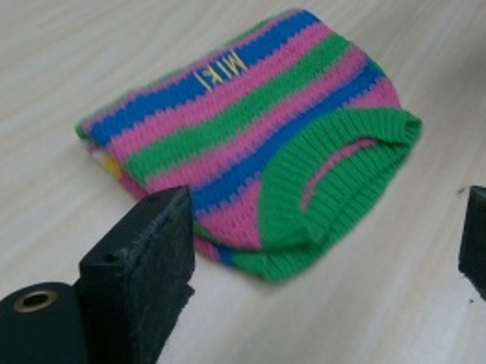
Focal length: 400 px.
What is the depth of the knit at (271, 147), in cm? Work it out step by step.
Actual span ≈ 12.9 cm
Edges: (190, 66), (351, 227)
Span in pixels = √((351 - 190)² + (227 - 66)²) = 228 px
Depth = focal length × actual span / span in pixels = 400 × 12.9 / 228 = 22.6 cm
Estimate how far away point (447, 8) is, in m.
0.349
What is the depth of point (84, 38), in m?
0.272
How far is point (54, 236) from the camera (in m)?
0.188
